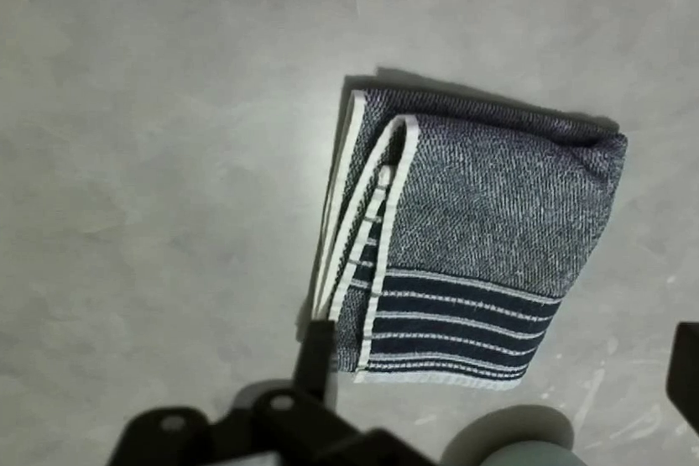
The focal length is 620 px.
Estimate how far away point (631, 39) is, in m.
0.46
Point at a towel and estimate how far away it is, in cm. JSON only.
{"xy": [492, 212], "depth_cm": 46.4}
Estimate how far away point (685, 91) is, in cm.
49.0
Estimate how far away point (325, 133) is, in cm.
44.7
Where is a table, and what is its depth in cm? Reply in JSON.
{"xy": [65, 221], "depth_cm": 44.4}
